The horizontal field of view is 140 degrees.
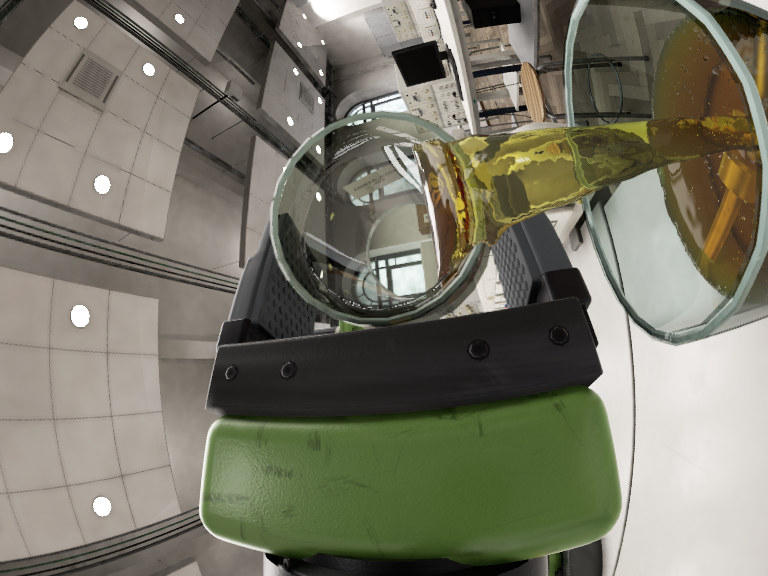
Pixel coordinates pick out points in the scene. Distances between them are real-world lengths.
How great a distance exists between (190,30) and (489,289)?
5470mm

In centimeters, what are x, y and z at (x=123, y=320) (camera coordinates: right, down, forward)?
(-247.2, 30.8, 224.7)

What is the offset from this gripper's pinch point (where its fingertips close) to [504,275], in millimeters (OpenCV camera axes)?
(41, 22, -18)

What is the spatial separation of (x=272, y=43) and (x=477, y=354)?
310.74 inches

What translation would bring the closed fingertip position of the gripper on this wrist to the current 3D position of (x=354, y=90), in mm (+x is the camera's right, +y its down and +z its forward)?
(-971, -6452, 8730)

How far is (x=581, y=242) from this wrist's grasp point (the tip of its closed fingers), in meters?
0.31

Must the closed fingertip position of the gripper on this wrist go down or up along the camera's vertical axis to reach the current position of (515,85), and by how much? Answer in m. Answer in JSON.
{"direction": "up", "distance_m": 1.932}

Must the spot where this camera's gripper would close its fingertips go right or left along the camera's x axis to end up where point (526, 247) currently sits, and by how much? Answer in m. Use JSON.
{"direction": "right", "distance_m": 0.036}

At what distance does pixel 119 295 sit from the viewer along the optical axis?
2.24 m

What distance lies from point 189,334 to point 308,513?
4.94 metres

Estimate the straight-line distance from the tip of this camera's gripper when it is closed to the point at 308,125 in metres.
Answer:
7.49

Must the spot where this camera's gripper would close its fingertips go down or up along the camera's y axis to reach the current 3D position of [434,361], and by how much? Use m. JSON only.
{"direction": "down", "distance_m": 0.042}

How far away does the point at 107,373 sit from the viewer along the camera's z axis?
1.97 m

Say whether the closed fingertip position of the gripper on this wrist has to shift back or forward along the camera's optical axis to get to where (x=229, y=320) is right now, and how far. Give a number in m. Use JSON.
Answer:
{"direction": "back", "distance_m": 0.037}

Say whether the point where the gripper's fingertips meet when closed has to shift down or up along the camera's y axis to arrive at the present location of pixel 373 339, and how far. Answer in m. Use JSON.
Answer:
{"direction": "down", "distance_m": 0.038}

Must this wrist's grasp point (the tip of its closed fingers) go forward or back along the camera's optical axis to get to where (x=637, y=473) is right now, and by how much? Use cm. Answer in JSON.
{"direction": "forward", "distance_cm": 5.3}

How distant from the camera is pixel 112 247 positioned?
9.548 ft

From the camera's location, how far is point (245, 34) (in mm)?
5556

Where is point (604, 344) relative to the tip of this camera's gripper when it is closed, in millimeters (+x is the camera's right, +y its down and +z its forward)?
(244, 90, 160)

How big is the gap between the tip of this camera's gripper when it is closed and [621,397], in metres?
0.29
